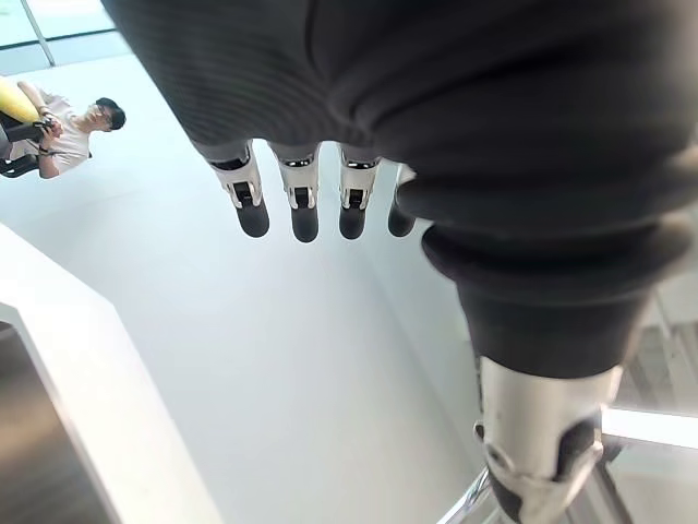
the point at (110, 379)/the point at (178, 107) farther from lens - the point at (110, 379)
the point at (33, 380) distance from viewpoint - 374 millimeters
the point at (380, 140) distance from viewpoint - 71 millimeters
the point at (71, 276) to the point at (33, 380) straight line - 531 millimeters
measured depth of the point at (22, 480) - 274 millimeters
